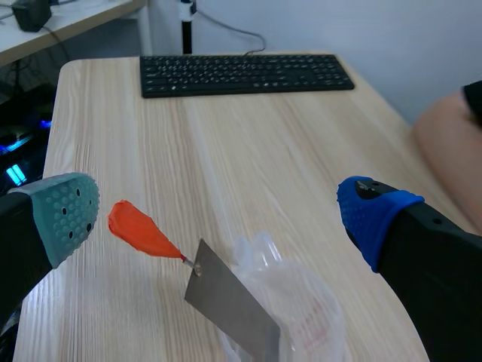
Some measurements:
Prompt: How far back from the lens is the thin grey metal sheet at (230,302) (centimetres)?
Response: 21.2 centimetres

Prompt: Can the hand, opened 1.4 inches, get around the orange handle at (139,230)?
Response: yes

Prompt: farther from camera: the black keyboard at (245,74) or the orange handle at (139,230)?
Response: the black keyboard

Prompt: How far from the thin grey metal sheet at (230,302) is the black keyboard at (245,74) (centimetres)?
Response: 45.5 centimetres

